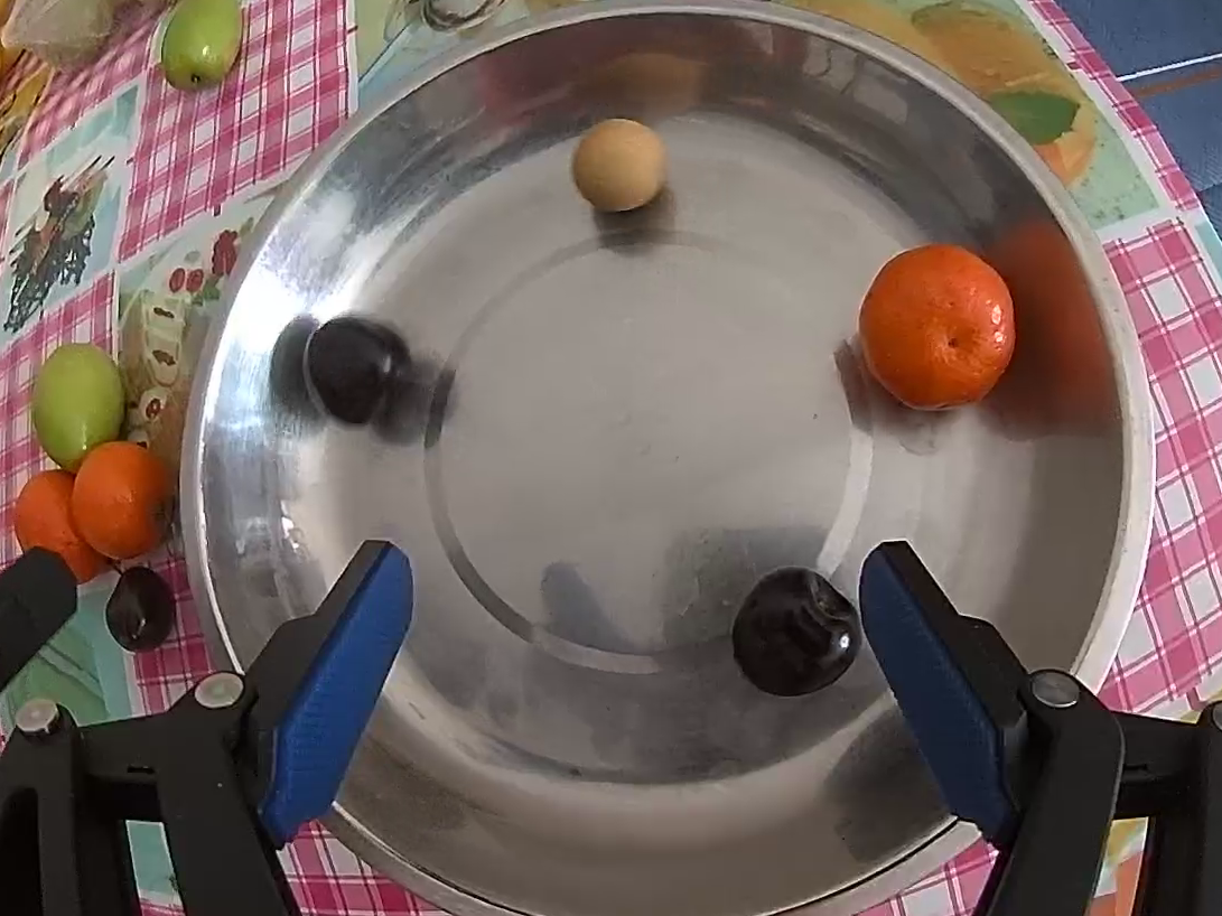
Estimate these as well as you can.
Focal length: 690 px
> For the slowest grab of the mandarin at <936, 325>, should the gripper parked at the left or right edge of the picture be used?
Left
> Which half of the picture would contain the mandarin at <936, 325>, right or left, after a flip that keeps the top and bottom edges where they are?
Left
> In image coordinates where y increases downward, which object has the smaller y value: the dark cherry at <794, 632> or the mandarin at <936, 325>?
The mandarin
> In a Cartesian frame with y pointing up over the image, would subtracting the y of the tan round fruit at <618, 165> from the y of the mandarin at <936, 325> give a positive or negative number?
Negative
